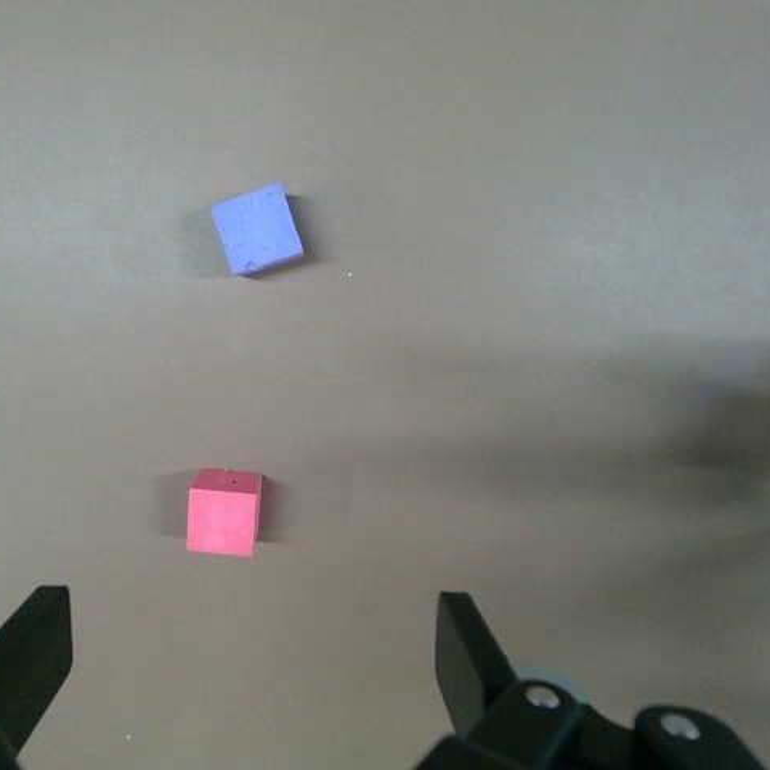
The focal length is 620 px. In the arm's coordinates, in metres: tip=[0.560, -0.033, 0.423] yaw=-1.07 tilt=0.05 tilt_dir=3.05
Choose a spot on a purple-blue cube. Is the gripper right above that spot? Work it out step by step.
Purple-blue cube: at (255, 231)
Going straight down, the gripper lands at: (294, 401)
Gap right in the image ≈ -0.028 m
Gap up in the image ≈ 0.149 m
Image right, in the arm's axes = (cos(yaw), sin(yaw)) = (cos(-1.07), sin(-1.07)) = (0.480, -0.877)
Image up, in the arm's axes = (-sin(yaw), cos(yaw)) = (0.877, 0.480)
Move = gap right * image right + gap up * image up = -0.028 * (0.480, -0.877) + 0.149 * (0.877, 0.480) = (0.117, 0.096) m
New position = tip + move = (0.560, -0.033) + (0.117, 0.096) = (0.677, 0.063) m
Distance to move = sqrt(0.117^2 + 0.096^2) = 0.151 m
Lined up (within 0.02 m)? 0.151 >= 0.02, so no
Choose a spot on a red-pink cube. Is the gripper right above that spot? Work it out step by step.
Red-pink cube: at (225, 515)
Going straight down, the gripper lands at: (294, 401)
Gap right in the image ≈ -0.062 m
Gap up in the image ≈ -0.093 m
Image right, in the arm's axes = (cos(yaw), sin(yaw)) = (cos(-1.07), sin(-1.07)) = (0.480, -0.877)
Image up, in the arm's axes = (-sin(yaw), cos(yaw)) = (0.877, 0.480)
Move = gap right * image right + gap up * image up = -0.062 * (0.480, -0.877) + (-0.093) * (0.877, 0.480) = (-0.111, 0.010) m
New position = tip + move = (0.560, -0.033) + (-0.111, 0.010) = (0.449, -0.023) m
Distance to move = sqrt((-0.111)^2 + 0.010^2) = 0.111 m
Lined up (within 0.02 m)? 0.111 >= 0.02, so no
